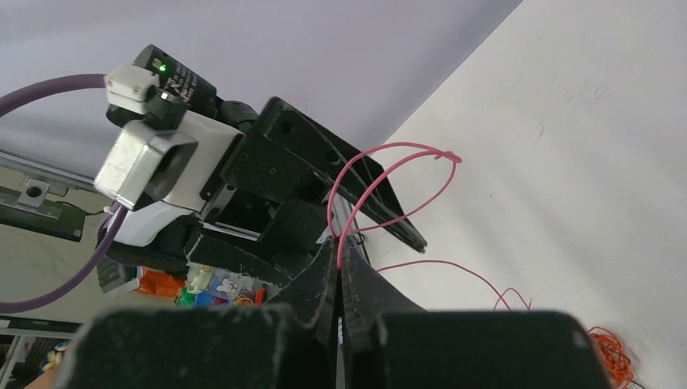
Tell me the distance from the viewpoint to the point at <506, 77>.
about 0.612 m
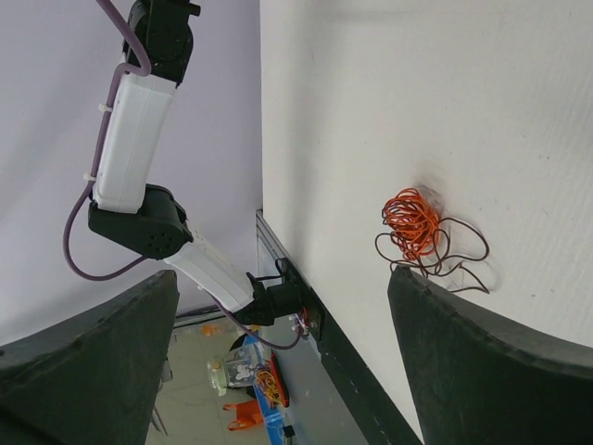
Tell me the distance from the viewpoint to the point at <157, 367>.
about 0.122 m
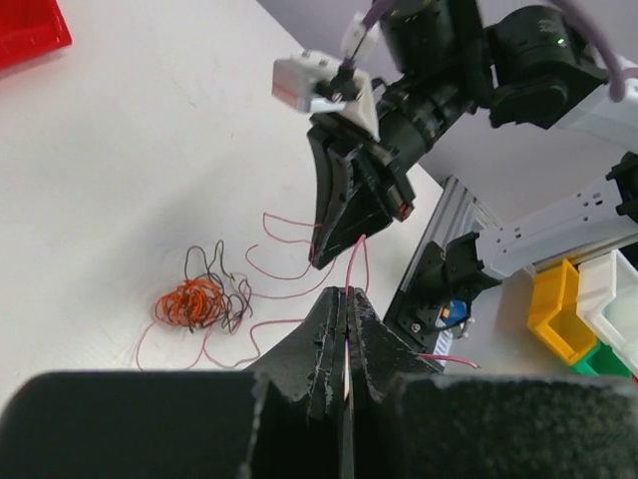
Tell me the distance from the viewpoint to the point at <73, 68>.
about 0.548 m
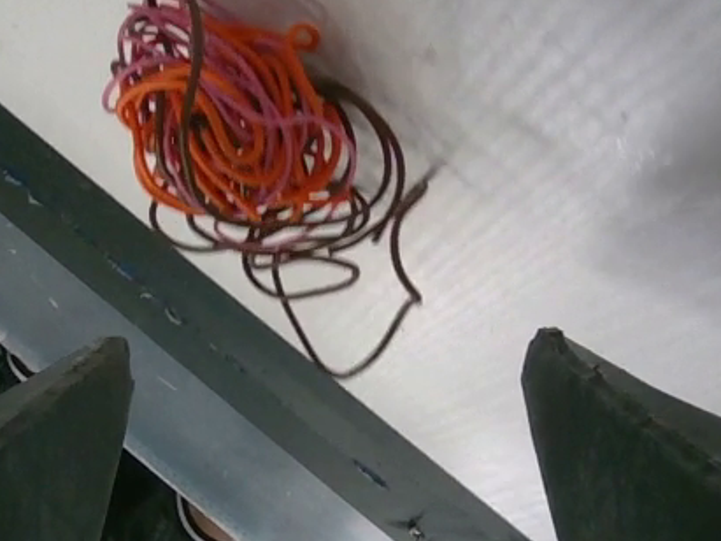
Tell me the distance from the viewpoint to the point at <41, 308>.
about 0.546 m
